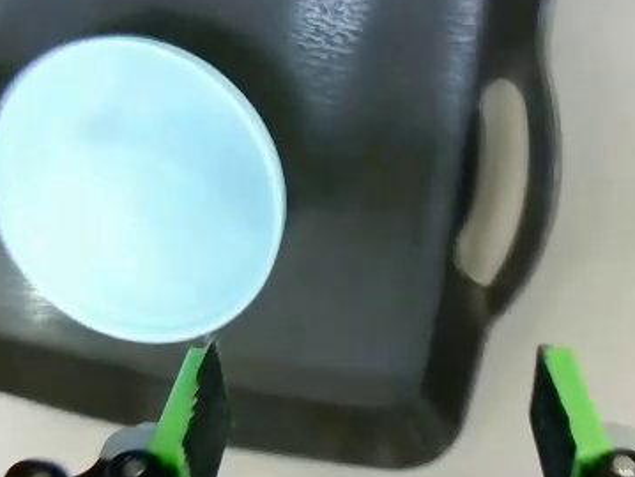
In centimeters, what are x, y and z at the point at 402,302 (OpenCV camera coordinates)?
(3.7, 2.9, 28.2)

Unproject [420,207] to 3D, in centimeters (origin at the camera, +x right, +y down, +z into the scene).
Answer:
(4.2, -1.3, 26.1)

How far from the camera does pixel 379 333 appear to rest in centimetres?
29.1

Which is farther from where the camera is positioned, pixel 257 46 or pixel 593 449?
pixel 257 46

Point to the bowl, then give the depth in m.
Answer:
(135, 189), 0.214 m

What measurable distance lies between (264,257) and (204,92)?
59 mm

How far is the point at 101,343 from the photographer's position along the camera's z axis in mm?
317

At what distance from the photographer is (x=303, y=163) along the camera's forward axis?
260 mm

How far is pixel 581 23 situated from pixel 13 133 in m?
0.216

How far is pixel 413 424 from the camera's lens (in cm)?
30.0

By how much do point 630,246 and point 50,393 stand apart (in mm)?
293

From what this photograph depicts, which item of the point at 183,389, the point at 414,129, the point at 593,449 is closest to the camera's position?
the point at 593,449

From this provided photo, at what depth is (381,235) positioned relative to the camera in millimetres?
269

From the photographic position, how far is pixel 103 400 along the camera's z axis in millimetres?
311

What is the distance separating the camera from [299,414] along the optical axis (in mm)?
310

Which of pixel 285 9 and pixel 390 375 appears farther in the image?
pixel 390 375

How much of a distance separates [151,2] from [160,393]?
0.188 metres

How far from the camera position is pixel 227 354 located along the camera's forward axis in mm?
308
